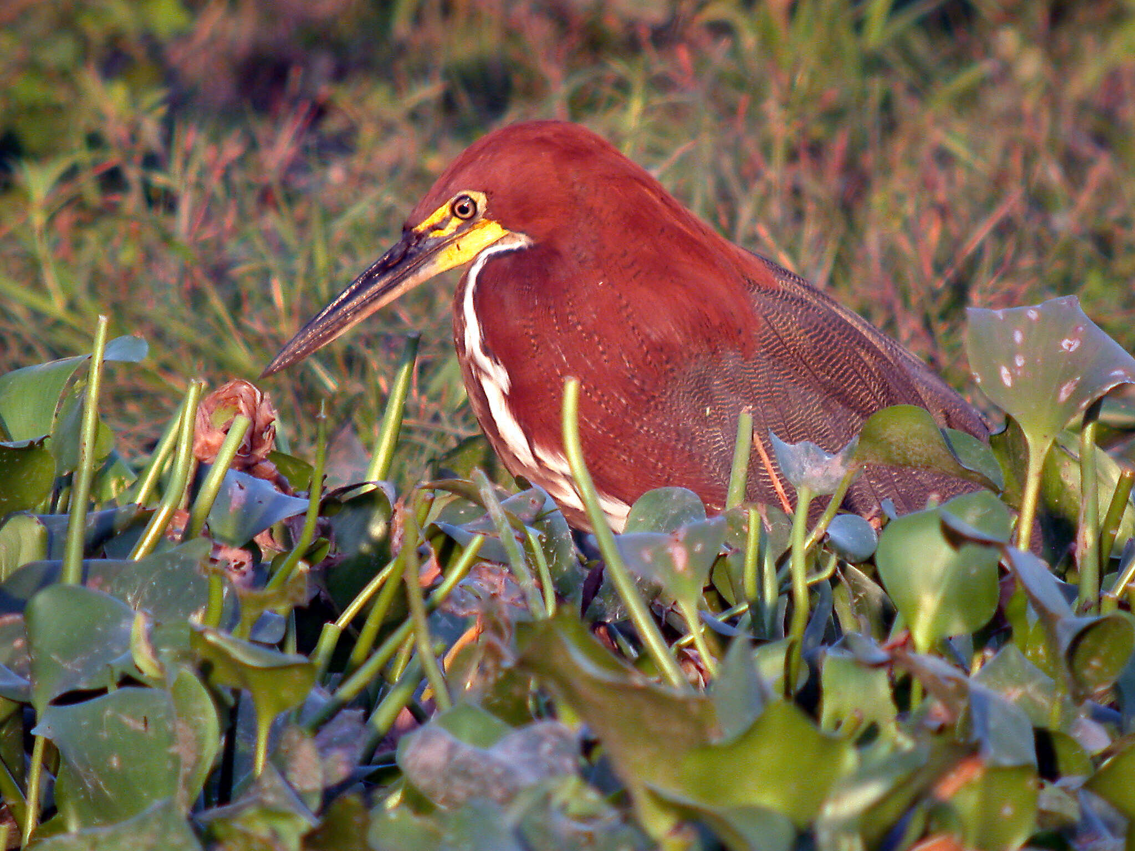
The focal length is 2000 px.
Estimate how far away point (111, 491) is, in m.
1.20
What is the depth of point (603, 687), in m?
0.77
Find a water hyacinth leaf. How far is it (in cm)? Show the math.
Location: (618, 707)
Opposite edges: (533, 623), (672, 823)
Size in the image = sqrt((672 - 533)^2 + (823 - 623)^2) = 244 px
Physical size: about 9.5 cm
Depth = focal length * physical size / size in the image = 2000 * 9.5 / 244 = 77.9 cm
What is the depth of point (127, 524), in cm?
106.2
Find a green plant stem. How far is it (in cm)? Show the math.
Location: (611, 548)
Opposite edges: (565, 383), (674, 687)
Size in the image = sqrt((674 - 565)^2 + (687 - 383)^2) = 323 px
Physical size: about 14.4 cm
Depth = focal length * physical size / size in the image = 2000 * 14.4 / 323 = 89.2 cm
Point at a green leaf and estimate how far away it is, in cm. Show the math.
Location: (942, 569)
Opposite edges: (916, 647), (968, 493)
Size in the image = sqrt((968 - 916)^2 + (647 - 493)^2) = 163 px
Physical size: about 7.5 cm
Depth = focal length * physical size / size in the image = 2000 * 7.5 / 163 = 92.0 cm
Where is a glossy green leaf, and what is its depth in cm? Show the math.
Location: (764, 766)
Opposite edges: (650, 784), (855, 754)
Size in the image = sqrt((855 - 650)^2 + (784 - 754)^2) = 207 px
Physical size: about 8.1 cm
Depth = focal length * physical size / size in the image = 2000 * 8.1 / 207 = 78.3 cm
